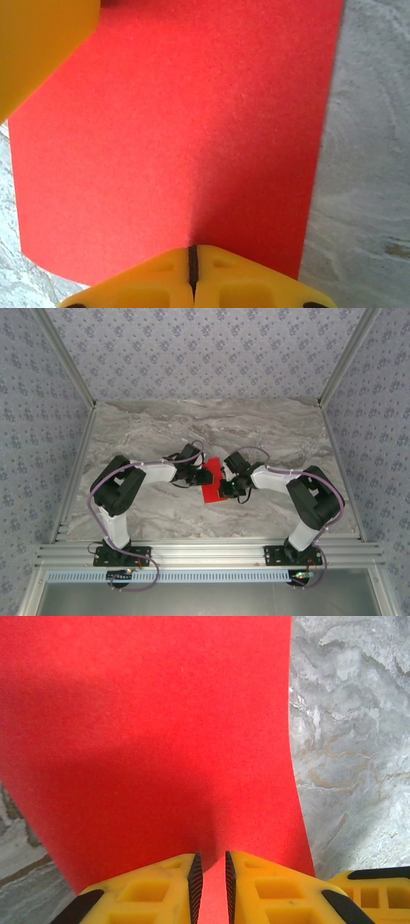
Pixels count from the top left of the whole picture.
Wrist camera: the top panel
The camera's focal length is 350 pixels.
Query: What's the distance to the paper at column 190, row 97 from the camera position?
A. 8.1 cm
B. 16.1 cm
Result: A.
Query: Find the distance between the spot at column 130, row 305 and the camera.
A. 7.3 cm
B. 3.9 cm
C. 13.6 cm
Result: A.
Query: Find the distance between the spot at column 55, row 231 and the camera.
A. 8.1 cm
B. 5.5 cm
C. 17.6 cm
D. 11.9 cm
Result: D.
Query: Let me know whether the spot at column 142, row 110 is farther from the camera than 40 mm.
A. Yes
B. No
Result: A.
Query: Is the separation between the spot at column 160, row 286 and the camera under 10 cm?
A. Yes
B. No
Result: A.
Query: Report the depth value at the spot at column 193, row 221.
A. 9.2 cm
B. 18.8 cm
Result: A.
